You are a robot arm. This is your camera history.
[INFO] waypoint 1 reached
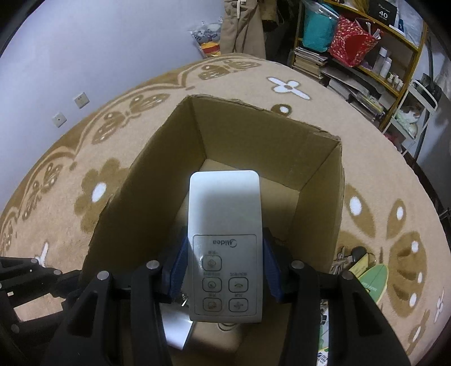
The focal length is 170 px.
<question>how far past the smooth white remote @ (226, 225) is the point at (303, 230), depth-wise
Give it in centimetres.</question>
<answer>3.5 centimeters.</answer>
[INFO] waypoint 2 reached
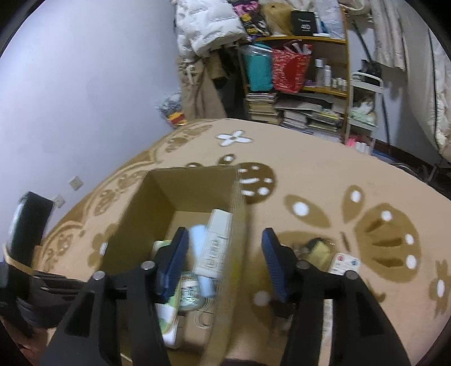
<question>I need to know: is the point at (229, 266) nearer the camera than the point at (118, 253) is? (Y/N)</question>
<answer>Y.</answer>
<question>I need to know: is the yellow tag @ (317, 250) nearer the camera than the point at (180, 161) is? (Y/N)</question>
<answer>Y.</answer>
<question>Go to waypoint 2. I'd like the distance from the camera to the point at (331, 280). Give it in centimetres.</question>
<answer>6.3 centimeters.</answer>
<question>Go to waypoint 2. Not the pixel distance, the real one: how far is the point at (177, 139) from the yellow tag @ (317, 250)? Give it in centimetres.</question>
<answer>53.1 centimeters.</answer>
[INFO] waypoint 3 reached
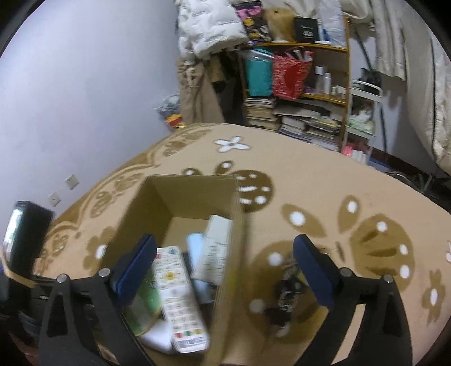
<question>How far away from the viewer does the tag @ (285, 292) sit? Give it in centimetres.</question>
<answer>19.4 centimeters.</answer>
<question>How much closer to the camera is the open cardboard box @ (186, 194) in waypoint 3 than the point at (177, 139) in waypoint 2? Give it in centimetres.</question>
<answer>31.2 centimeters.</answer>
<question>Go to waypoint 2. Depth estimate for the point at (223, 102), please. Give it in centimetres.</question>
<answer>118.2 centimeters.</answer>
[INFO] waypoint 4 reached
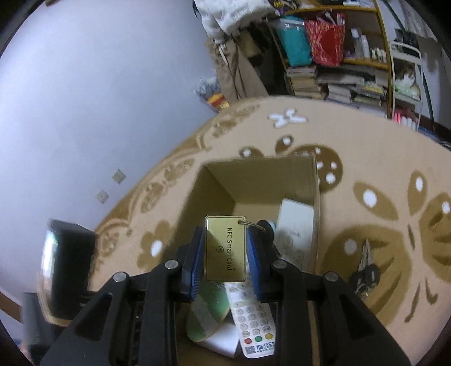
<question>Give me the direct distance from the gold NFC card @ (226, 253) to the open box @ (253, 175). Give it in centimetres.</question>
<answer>12.6 centimeters.</answer>
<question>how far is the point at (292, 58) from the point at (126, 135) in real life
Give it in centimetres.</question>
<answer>116.3 centimeters.</answer>
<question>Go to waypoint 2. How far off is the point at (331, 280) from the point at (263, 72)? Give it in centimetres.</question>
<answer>107.2 centimeters.</answer>
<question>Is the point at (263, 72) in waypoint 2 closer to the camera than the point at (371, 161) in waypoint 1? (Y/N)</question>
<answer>N.</answer>
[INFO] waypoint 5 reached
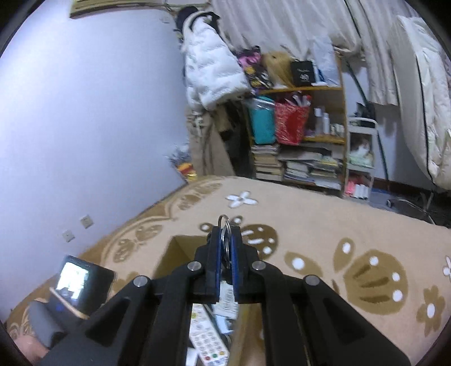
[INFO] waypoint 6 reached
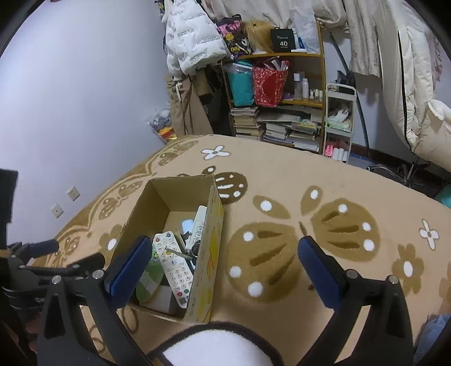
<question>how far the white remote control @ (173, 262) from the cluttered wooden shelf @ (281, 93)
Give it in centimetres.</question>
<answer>104.7 centimeters.</answer>
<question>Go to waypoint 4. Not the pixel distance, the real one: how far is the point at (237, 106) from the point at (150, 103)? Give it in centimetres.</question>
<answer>76.2 centimeters.</answer>
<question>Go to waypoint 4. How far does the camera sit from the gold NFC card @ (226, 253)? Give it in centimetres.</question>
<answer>11.1 centimeters.</answer>
